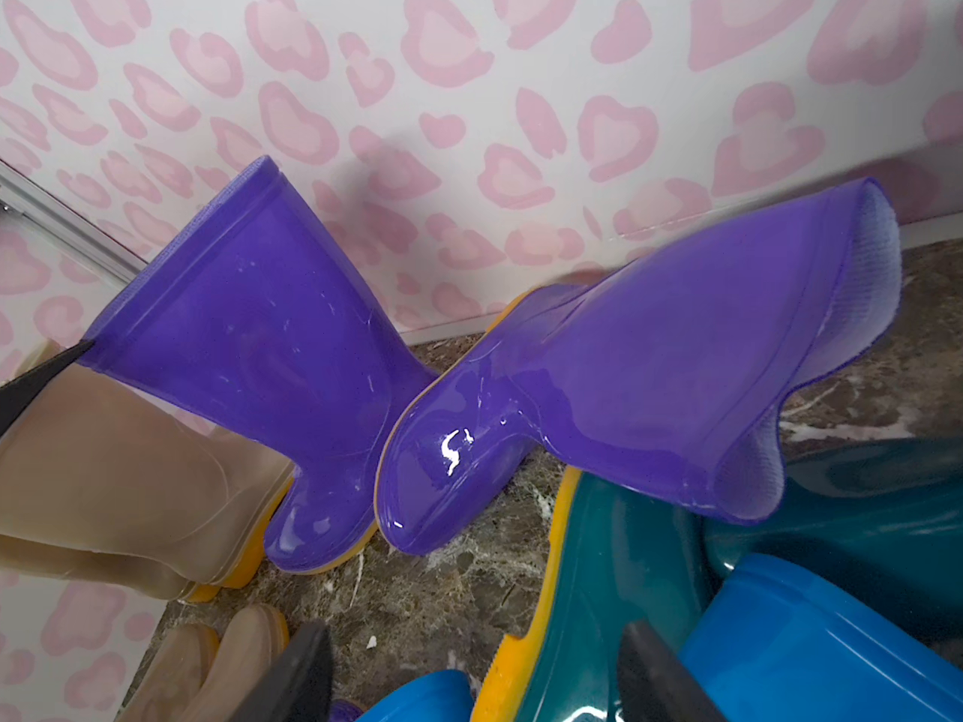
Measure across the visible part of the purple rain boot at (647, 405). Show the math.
True size ≈ 31.9 cm
Edge pixels: (376, 503), (892, 317)
Apparent size = √((892 − 376)² + (503 − 317)²) = 548 px
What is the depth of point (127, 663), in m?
0.658
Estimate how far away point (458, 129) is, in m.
0.392
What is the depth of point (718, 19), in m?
0.288
